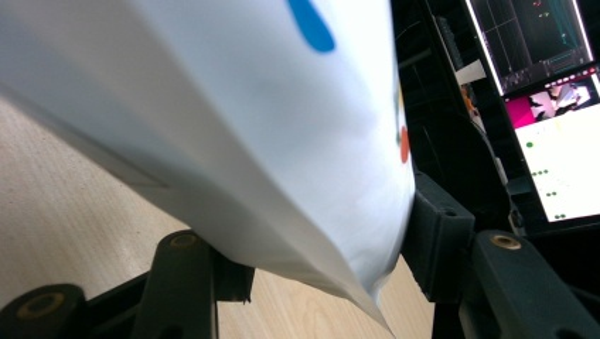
Length of the straight line joining point x=476, y=287 and point x=47, y=182? I need it in cm. 16.2
Is point x=382, y=206 in excess of 10 centimetres from the lens? Return a boolean. False
What distance separates point x=544, y=143 from the camera? I need it in cm. 202.3
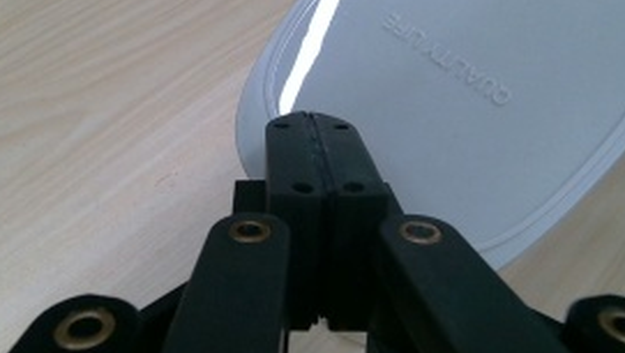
Length of the straight line joining point x=520, y=236 and point x=213, y=31? I need it in cm. 22.9
Is point x=520, y=236 in excess of 8 centimetres from the lens? Return a boolean. True
What distance separates point x=132, y=188 from the camera? I need it in cm. 23.1
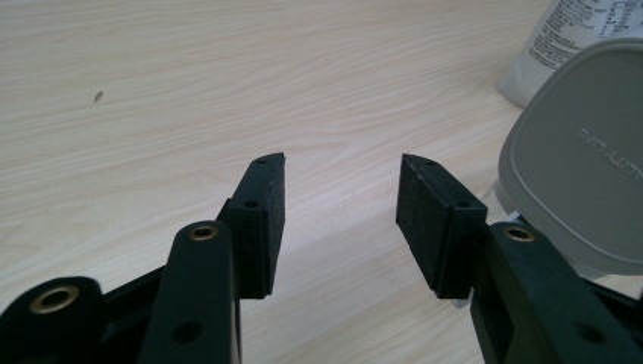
Length of the straight line joining point x=363, y=114 and point x=387, y=96? I need it in cm. 4.3
Is point x=442, y=53 in excess of 65 centimetres from the lens? Return a boolean. False
What distance separates point x=363, y=114 from the camera? I need it in cm. 32.8
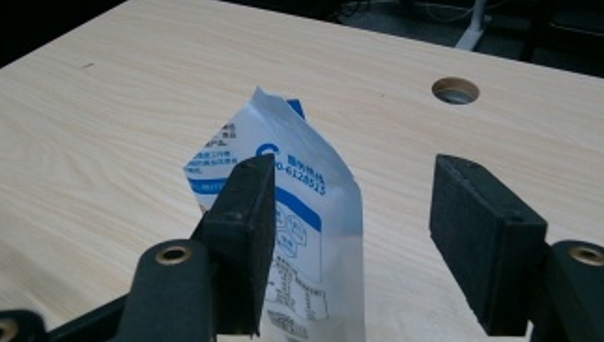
Length of the straight line joining point x=367, y=137 and point x=503, y=34? I need it in cm. 157.1
Is point x=191, y=90 in excess of 110 centimetres from the lens? Return a boolean. False
What distance separates point x=423, y=193 from the camera? I need it in cm. 33.7
